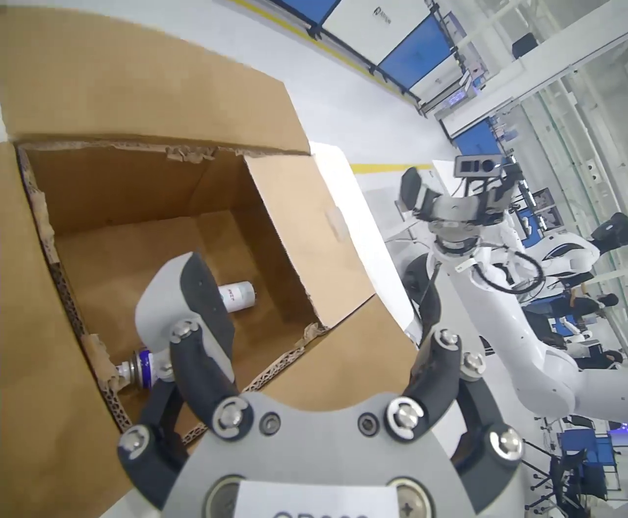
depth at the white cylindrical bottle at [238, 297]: 0.32 meters
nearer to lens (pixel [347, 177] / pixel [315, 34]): Pixel [347, 177]
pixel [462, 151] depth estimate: 5.55 meters
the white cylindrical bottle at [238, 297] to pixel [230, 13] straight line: 2.33 meters
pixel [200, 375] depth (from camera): 0.07 meters
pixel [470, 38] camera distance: 3.81 meters
